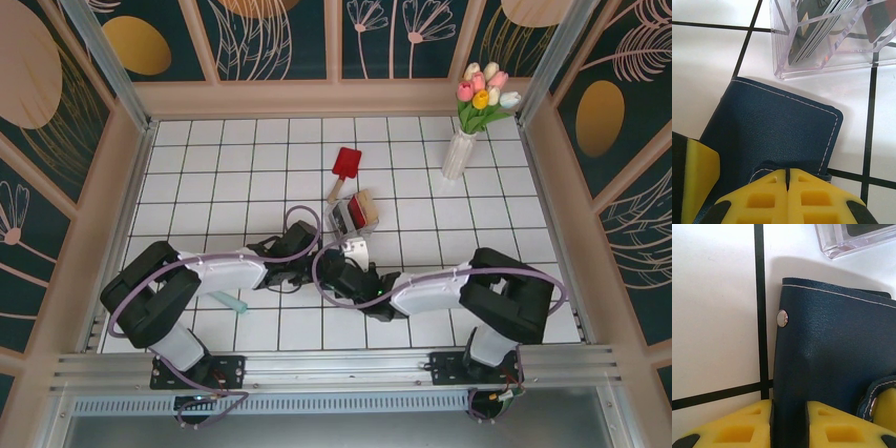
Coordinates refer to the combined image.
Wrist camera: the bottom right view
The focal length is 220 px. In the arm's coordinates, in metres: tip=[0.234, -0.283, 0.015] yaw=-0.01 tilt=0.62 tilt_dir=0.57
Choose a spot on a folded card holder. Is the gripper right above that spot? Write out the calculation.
Folded card holder: at (842, 348)
Going straight down, the gripper lands at: (790, 411)
Error right in the image ~ 0.019 m
Error up in the image ~ 0.028 m
Image right, in the arm's axes = (cos(yaw), sin(yaw)) = (cos(-0.01), sin(-0.01)) = (1.000, -0.010)
Image up, in the arm's axes = (-sin(yaw), cos(yaw)) = (0.010, 1.000)
Move = error right * image right + error up * image up = 0.019 * (1.000, -0.010) + 0.028 * (0.010, 1.000) = (0.019, 0.028) m
New position = tip + move = (0.234, -0.283) + (0.019, 0.028) = (0.253, -0.255) m
Length of the move = sqrt(0.019**2 + 0.028**2) = 0.034 m
Lined up (within 0.02 m)? 0.034 >= 0.02, so no
